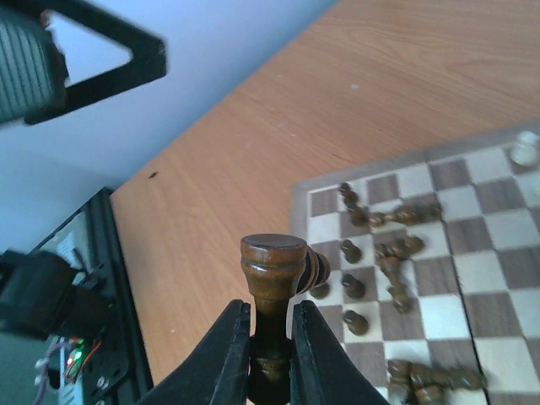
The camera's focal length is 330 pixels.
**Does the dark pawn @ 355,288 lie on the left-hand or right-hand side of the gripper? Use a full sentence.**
To center on the dark pawn @ 355,288, the arm must translate right.

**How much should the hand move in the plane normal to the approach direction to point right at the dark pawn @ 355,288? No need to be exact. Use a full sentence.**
To line the gripper up with the dark pawn @ 355,288 in its own frame, it should move 3 inches to the right and 4 inches down.

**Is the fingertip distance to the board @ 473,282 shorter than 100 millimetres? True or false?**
false

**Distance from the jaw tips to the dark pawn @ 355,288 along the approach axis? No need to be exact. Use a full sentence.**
The forward offset of the dark pawn @ 355,288 from the gripper's fingertips along the gripper's pointing direction is 5 inches.

